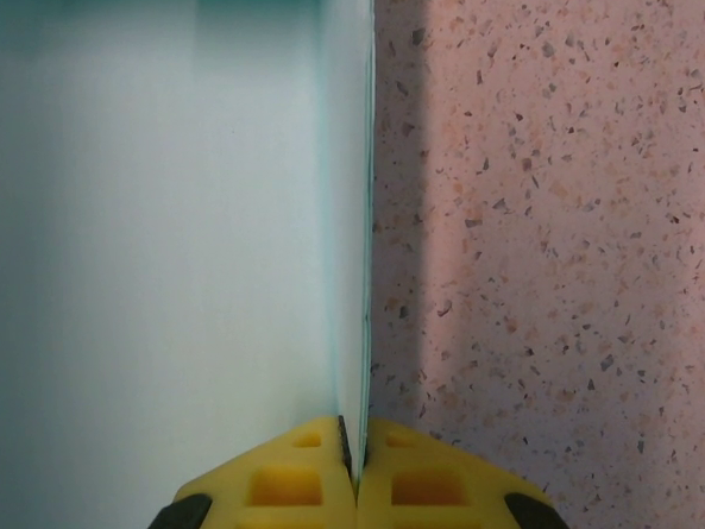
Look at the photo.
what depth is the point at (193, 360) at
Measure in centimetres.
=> ~9.6 centimetres
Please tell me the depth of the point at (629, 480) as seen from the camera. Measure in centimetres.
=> ~13.1 centimetres
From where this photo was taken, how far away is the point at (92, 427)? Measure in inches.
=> ~3.7 inches
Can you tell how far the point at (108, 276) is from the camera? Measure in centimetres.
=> ~9.2 centimetres
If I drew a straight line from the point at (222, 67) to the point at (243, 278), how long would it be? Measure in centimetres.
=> ~4.4 centimetres
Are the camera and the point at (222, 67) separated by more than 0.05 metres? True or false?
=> True
